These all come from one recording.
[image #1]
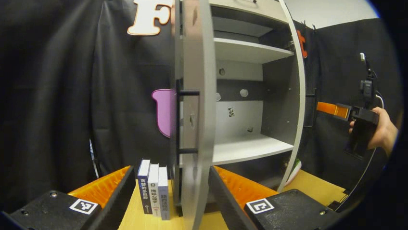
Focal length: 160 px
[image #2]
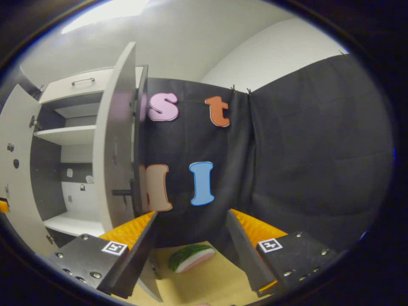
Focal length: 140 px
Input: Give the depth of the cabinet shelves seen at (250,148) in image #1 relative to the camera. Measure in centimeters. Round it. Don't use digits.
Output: sixty-one centimetres
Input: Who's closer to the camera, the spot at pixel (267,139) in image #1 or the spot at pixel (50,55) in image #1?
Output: the spot at pixel (50,55) in image #1
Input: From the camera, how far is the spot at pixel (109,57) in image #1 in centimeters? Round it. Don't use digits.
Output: sixty-three centimetres
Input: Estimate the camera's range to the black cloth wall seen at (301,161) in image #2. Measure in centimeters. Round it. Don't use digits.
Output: seventy centimetres
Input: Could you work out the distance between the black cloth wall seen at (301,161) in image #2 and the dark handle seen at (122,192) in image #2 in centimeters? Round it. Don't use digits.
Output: ninety-one centimetres
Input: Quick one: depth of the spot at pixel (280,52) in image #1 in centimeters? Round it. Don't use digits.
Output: fifty-three centimetres
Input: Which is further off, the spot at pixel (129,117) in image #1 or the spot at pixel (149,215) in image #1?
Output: the spot at pixel (129,117) in image #1
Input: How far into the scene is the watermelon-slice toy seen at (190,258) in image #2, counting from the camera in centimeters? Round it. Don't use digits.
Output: forty-eight centimetres
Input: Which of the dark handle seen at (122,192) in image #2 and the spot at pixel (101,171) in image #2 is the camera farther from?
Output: the dark handle seen at (122,192) in image #2
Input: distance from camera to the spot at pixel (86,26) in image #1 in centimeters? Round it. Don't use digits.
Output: forty-five centimetres
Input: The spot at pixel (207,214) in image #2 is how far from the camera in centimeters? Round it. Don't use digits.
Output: eighty-four centimetres
